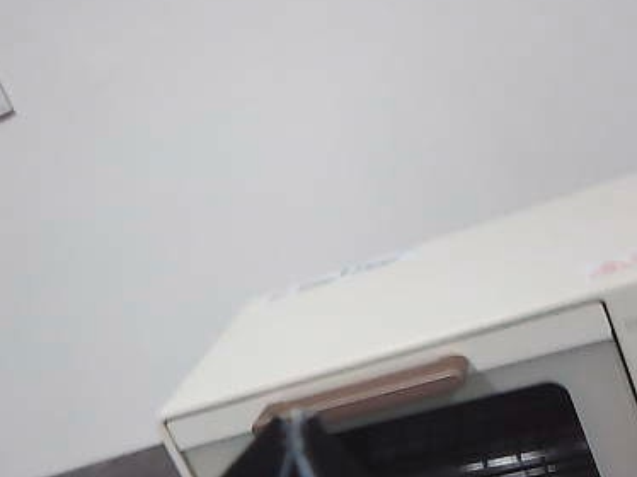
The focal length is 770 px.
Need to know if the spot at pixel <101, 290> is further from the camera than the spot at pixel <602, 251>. yes
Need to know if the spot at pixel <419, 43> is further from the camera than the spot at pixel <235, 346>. yes
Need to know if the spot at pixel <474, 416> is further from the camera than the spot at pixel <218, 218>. no
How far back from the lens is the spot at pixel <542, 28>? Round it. 31 in
